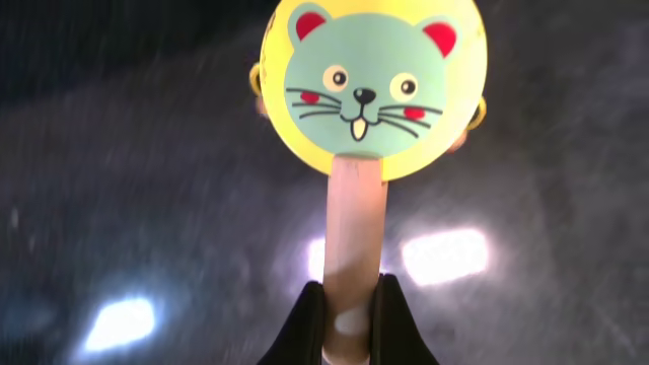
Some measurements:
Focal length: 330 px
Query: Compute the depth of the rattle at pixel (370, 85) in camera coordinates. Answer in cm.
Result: The depth is 7.7 cm.
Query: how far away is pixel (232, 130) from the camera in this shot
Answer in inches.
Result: About 9.1 in.
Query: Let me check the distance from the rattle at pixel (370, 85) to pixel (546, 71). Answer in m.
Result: They're about 0.189 m apart.
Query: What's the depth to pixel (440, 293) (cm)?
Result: It's 22.4 cm away.
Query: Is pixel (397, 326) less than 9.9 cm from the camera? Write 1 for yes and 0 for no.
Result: 1
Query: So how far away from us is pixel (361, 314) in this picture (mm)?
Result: Looks like 85 mm.
